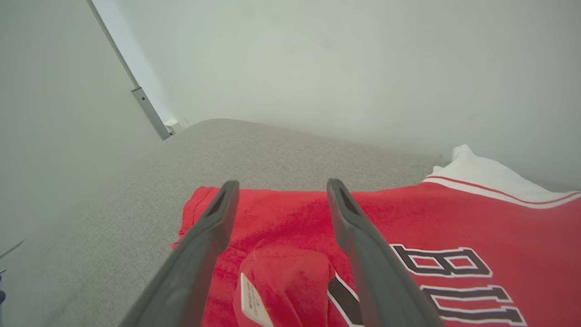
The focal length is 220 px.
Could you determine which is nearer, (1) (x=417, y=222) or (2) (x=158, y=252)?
(1) (x=417, y=222)

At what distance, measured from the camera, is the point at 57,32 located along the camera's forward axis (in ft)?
1.753

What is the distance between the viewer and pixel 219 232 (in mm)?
84

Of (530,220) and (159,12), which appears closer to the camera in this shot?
(530,220)

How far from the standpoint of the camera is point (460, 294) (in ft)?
0.525

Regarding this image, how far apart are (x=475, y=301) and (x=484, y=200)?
0.105 meters

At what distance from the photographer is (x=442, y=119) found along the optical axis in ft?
1.300

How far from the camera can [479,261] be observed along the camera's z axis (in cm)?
17.4

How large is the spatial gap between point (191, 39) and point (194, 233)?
772 mm

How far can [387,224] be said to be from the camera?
0.701 ft

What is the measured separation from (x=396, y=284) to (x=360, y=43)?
1.497 ft

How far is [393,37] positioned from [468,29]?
0.347 feet

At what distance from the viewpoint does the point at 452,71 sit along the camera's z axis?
1.146 ft

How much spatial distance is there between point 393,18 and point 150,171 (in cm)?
52.8

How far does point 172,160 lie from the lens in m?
0.470

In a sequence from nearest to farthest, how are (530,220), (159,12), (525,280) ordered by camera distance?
(525,280) → (530,220) → (159,12)

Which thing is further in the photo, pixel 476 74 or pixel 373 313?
pixel 476 74

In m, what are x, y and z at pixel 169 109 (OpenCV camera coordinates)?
(-0.546, -0.316, 0.977)

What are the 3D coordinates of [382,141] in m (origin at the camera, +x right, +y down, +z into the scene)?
(0.198, -0.086, 0.486)

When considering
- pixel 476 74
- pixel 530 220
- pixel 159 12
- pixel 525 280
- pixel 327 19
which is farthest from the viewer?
pixel 159 12

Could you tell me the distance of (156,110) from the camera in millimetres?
919

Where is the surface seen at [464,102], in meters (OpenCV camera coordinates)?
(0.287, -0.131, 0.363)

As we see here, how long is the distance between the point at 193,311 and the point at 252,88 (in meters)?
0.642
